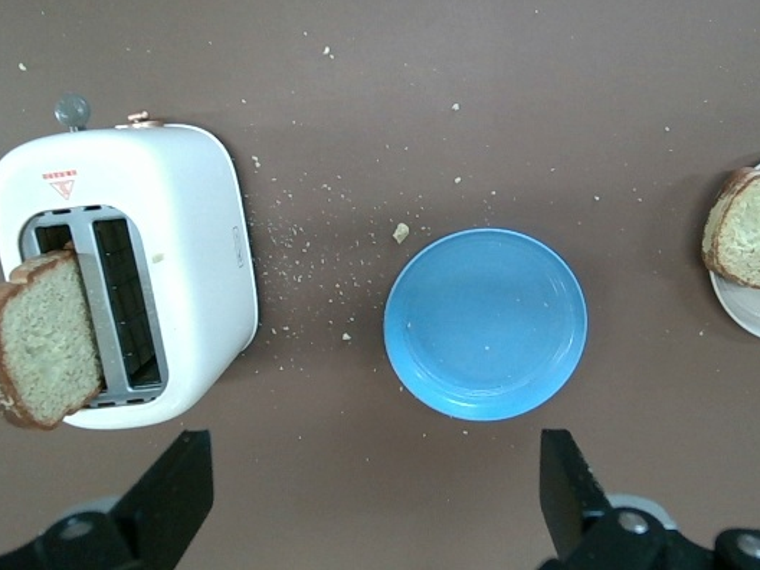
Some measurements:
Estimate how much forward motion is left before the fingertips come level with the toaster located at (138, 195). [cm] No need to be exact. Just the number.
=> 22
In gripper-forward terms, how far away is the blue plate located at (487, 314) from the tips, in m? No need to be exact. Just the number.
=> 0.39
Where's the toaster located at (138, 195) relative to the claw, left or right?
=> left
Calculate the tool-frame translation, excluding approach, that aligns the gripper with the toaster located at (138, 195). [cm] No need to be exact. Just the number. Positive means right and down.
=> [-18, -7]
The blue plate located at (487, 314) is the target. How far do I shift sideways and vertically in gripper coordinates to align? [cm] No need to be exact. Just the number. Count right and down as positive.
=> [8, 6]
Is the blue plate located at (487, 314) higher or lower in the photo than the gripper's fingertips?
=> higher
